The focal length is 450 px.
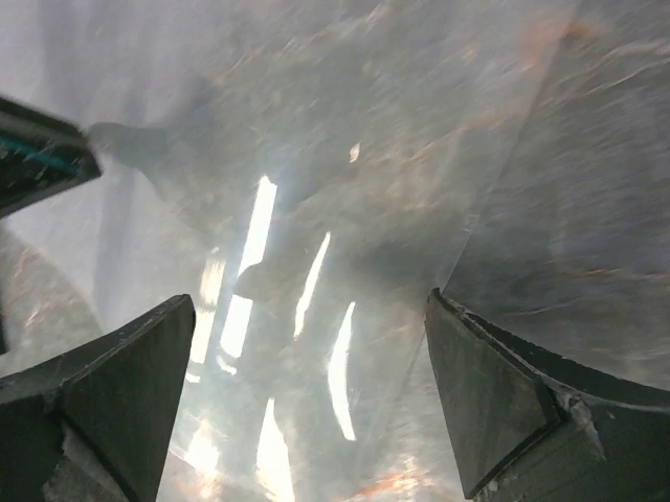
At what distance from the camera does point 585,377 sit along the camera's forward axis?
81 mm

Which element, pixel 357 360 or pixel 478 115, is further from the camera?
pixel 357 360

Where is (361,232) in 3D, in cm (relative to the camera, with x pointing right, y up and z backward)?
(0.9, 0.7, -16.4)

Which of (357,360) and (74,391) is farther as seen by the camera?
(357,360)

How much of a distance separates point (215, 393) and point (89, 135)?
6.21 inches

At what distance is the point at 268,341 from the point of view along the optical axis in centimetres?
20.1

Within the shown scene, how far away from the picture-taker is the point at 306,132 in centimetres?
16.8

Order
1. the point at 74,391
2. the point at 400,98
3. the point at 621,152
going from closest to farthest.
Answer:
the point at 74,391 → the point at 621,152 → the point at 400,98

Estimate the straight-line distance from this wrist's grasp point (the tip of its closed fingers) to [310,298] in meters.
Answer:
0.034

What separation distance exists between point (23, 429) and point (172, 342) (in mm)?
63

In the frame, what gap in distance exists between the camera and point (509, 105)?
0.427 ft

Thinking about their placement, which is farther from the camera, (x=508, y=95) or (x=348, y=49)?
(x=348, y=49)

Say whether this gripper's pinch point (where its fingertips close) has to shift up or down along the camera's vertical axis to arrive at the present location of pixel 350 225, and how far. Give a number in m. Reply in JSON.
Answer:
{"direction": "up", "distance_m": 0.027}

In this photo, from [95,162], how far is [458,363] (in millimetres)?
153

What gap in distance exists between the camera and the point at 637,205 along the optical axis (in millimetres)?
119

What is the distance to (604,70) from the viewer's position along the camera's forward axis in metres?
0.117

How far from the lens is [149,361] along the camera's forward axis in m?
0.104

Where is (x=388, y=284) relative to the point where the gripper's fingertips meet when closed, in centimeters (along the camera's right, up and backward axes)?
(2.8, 0.5, -1.4)

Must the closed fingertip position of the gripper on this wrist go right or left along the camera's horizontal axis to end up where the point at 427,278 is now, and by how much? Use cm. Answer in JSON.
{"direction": "right", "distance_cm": 4.0}

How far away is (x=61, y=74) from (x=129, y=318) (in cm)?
14.4

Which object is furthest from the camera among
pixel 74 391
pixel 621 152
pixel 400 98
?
pixel 400 98

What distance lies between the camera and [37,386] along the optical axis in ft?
0.233

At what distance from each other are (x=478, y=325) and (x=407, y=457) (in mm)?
87

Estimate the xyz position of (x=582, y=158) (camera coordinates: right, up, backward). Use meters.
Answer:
(0.066, 0.025, -0.124)

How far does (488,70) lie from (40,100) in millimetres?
265

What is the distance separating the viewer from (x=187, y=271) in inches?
8.73

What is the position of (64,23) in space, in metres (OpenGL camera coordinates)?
(-0.147, 0.124, -0.237)
